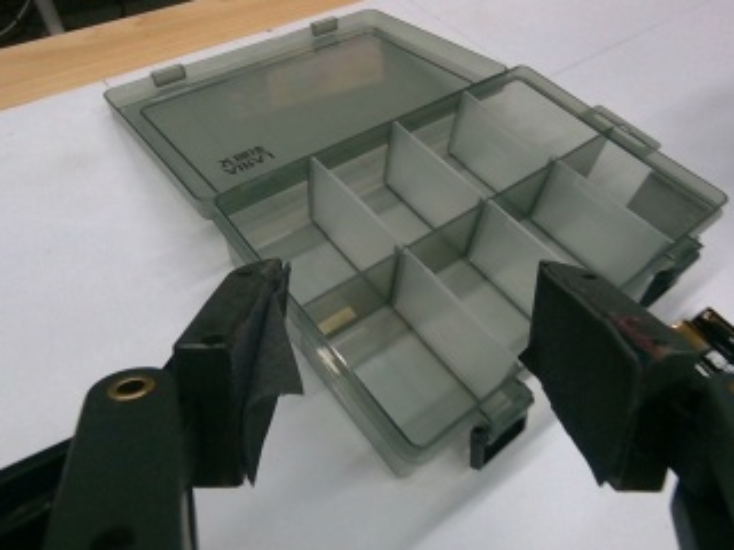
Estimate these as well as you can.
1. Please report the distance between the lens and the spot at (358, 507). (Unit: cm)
The z-distance from the camera to the spot at (358, 507) is 17.7 cm.
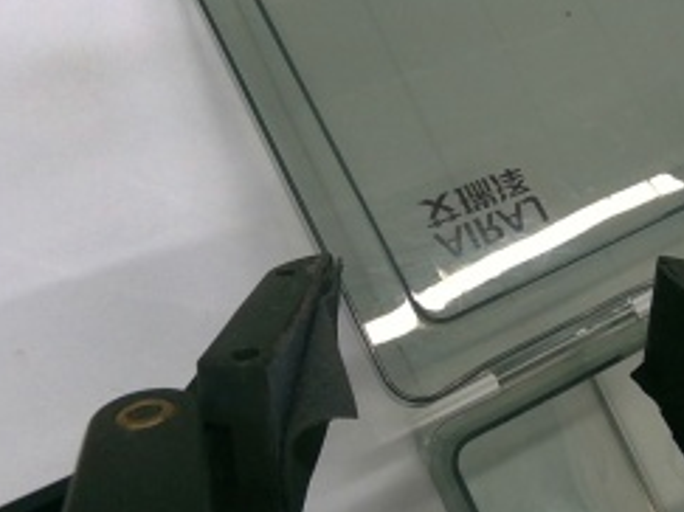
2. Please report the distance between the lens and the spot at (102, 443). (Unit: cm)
The z-distance from the camera to the spot at (102, 443) is 6.6 cm.
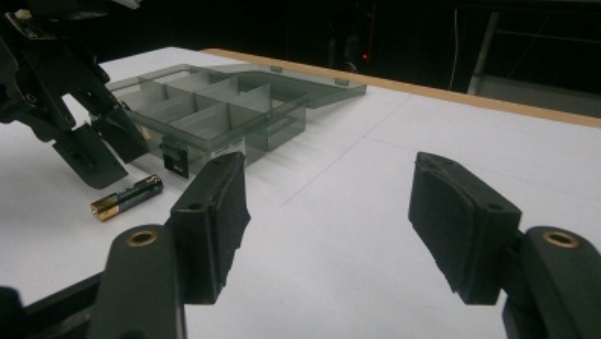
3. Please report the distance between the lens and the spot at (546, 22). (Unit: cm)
The z-distance from the camera to the spot at (546, 22) is 142.0 cm.
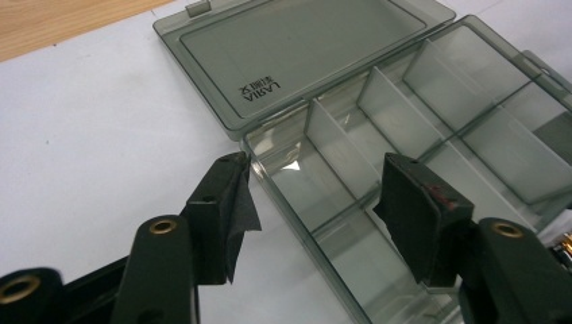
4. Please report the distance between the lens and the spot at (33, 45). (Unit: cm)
The z-distance from the camera to the spot at (33, 45) is 24.3 cm.
